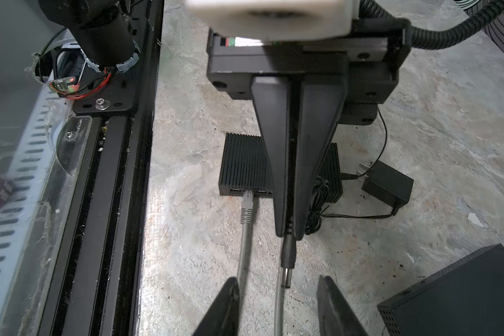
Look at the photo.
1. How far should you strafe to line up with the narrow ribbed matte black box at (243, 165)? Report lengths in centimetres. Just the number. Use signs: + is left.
4
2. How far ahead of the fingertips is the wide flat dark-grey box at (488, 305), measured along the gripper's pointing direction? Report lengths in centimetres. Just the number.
7
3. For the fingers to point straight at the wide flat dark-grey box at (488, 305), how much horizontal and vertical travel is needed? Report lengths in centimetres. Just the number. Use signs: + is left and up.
(-21, -13)
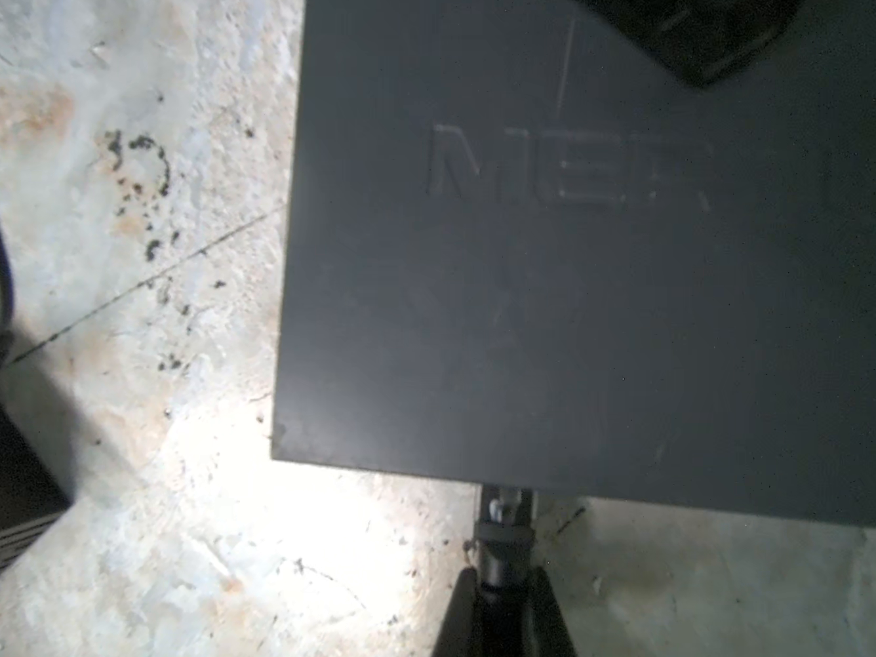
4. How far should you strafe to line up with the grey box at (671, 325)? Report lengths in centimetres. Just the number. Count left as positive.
-3
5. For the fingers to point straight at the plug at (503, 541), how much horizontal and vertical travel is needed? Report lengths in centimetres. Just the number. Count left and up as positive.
(0, 2)
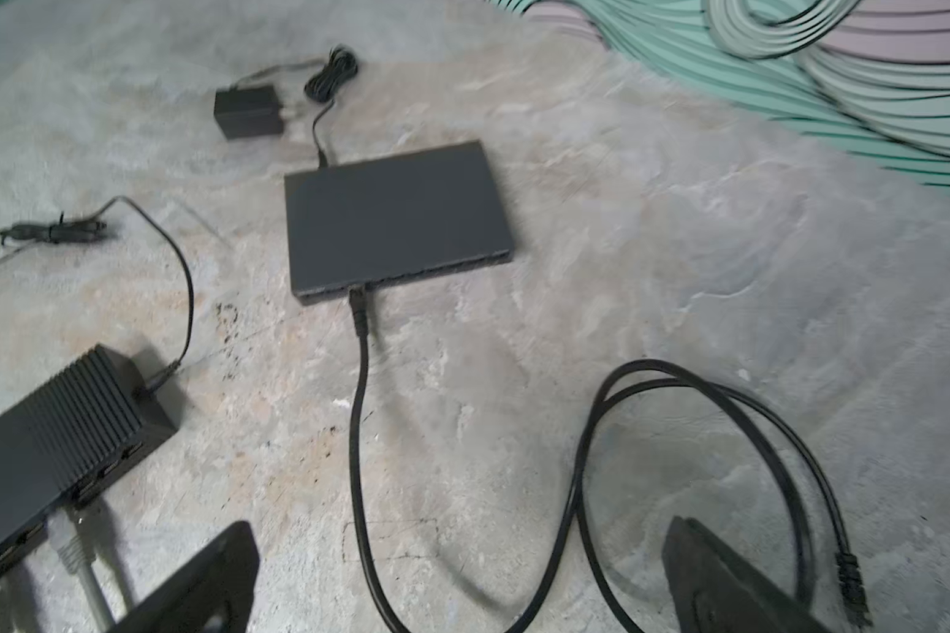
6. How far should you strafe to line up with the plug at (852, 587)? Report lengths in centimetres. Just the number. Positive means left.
-21
